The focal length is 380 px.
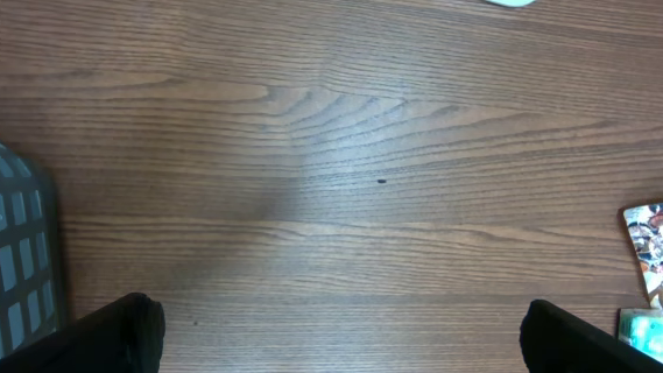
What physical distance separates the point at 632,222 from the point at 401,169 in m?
0.266

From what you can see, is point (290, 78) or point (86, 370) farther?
point (290, 78)

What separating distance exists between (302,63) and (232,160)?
0.110 metres

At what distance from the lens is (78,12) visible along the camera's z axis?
1.042ft

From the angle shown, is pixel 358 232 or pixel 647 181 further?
pixel 647 181

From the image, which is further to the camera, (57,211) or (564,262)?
(564,262)

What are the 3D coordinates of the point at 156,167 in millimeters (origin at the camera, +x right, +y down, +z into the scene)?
(-154, -17, 336)

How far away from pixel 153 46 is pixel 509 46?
0.342 metres

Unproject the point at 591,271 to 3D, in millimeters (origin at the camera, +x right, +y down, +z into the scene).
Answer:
(290, 94, 414)

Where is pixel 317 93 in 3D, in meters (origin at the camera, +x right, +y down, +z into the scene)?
(-0.013, -0.086, 0.353)

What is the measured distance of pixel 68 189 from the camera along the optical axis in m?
0.326

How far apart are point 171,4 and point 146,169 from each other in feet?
0.479

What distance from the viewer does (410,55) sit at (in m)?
0.365

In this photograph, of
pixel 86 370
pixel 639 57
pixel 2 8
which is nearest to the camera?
pixel 86 370

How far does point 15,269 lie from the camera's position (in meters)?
0.241

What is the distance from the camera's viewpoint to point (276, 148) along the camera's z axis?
351 mm

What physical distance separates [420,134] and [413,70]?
0.205 feet

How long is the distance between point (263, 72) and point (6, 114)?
0.702ft

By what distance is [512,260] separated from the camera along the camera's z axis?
39.7 centimetres

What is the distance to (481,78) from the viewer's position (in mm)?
378

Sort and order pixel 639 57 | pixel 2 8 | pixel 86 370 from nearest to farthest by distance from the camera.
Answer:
pixel 86 370, pixel 2 8, pixel 639 57

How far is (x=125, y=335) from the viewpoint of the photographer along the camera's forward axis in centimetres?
8.5

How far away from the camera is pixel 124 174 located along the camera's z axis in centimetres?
33.2
